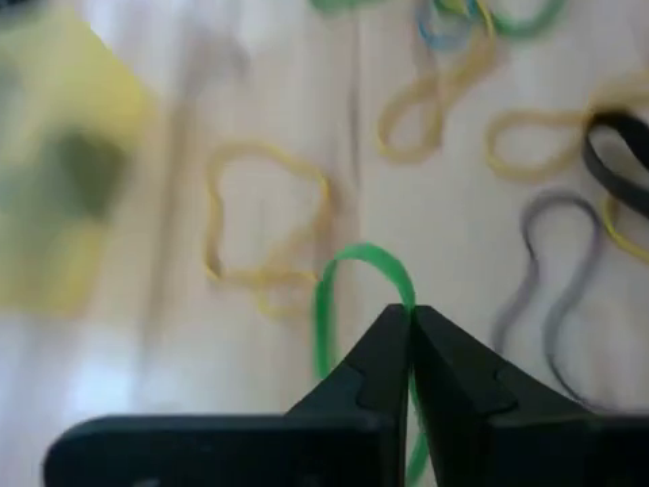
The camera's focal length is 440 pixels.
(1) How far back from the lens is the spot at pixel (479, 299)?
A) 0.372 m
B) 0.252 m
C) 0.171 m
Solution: C
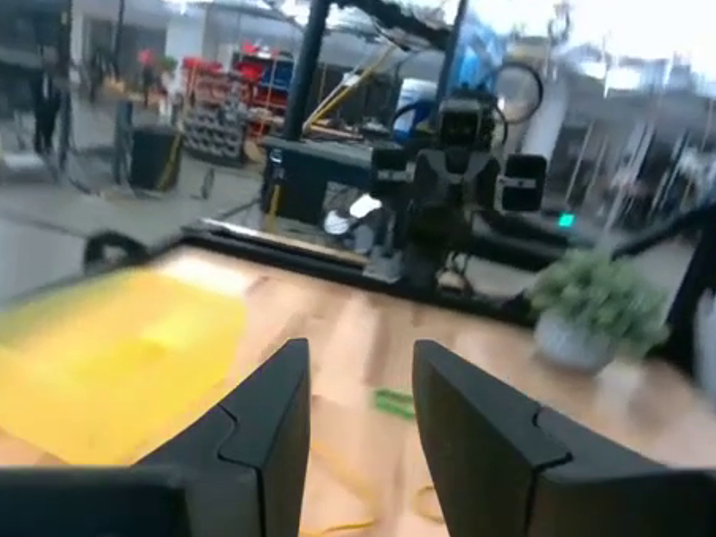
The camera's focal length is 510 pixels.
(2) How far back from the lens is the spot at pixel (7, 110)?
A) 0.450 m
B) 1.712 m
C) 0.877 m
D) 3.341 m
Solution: D
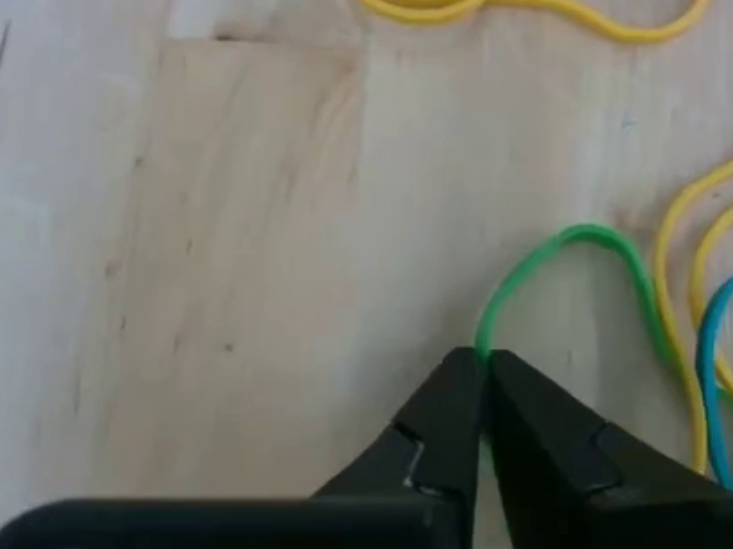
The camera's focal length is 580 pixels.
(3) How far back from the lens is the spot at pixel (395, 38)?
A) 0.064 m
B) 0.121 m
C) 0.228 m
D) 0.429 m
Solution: B
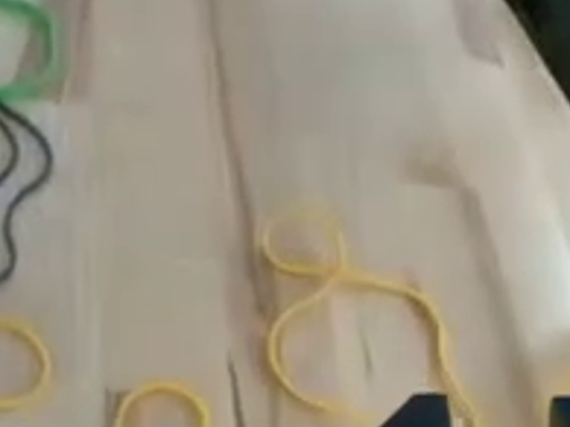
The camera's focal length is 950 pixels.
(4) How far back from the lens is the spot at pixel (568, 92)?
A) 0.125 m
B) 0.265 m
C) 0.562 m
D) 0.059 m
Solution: B
